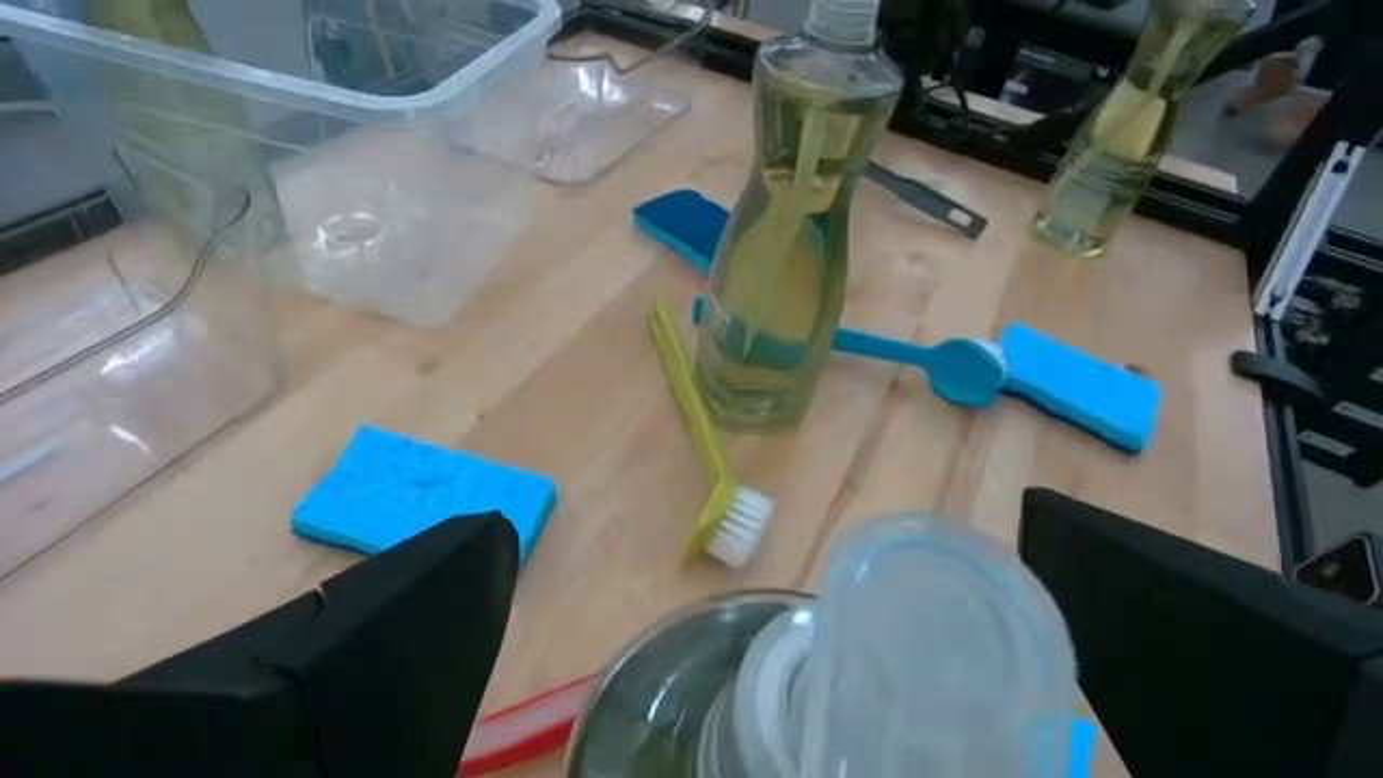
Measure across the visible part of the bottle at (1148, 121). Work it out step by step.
Real size: about 5.3 cm
Edge pixels: (1108, 98), (1170, 134)
Size in the image = sqrt((1170 - 1108)^2 + (134 - 98)^2) = 72 px
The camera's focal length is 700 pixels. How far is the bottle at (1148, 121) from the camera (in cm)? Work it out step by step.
Distance = focal length * real size / size in the image = 700 * 5.3 / 72 = 51.5 cm
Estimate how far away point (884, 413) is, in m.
0.43
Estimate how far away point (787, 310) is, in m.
0.35
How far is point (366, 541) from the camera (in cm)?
30.6
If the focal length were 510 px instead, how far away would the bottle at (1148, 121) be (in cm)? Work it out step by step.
Distance = focal length * real size / size in the image = 510 * 5.3 / 72 = 37.5 cm
